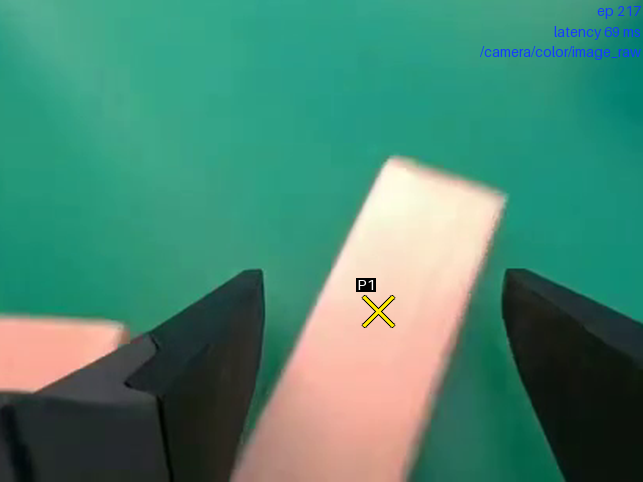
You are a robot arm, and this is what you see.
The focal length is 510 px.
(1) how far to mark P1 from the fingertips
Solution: 6 mm
